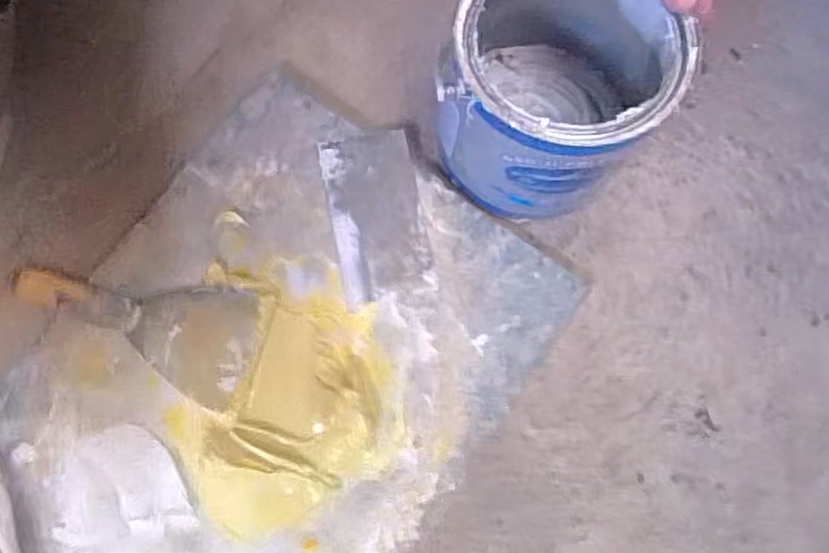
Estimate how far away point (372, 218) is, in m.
0.553
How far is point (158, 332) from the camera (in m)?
0.521
